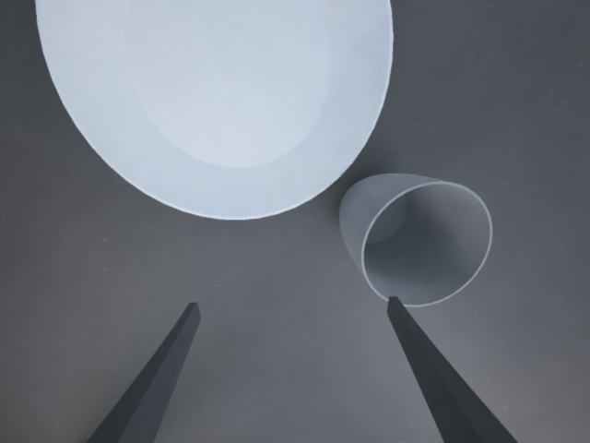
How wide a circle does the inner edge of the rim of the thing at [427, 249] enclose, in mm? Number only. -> 92
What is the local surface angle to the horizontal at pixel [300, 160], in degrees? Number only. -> 28
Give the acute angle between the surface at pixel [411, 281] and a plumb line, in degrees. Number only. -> 2
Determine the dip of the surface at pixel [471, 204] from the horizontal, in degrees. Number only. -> 90
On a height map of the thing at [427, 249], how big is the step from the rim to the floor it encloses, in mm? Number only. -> 96
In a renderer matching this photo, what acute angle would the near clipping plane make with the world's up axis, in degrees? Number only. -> 71
